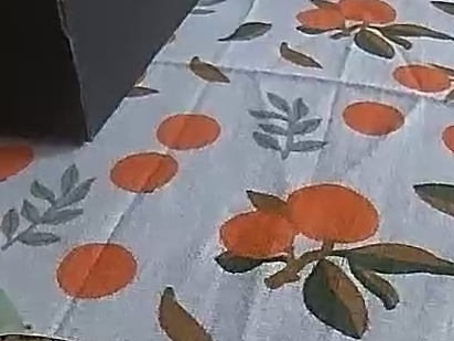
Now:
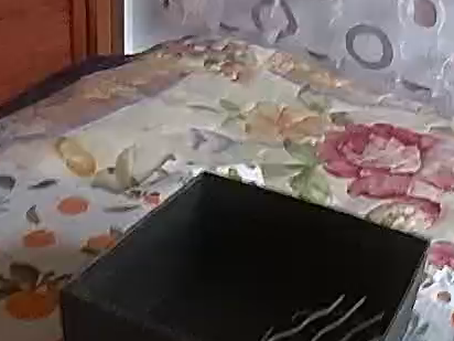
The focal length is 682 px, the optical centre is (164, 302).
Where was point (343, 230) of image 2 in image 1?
out of view
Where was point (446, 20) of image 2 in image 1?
out of view
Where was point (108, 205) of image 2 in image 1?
out of view
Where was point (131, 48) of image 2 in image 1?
out of view
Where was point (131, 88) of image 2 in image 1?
out of view
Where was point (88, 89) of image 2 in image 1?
out of view
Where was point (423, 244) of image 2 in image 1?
out of view
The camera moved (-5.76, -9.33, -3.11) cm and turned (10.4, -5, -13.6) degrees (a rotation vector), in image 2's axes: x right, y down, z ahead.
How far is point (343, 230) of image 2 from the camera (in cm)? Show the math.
In image 1: out of view, so can't triangulate
Depth by eye: about 32.9 cm
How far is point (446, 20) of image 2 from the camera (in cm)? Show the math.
In image 1: out of view, so can't triangulate
Depth by eye: about 180.9 cm
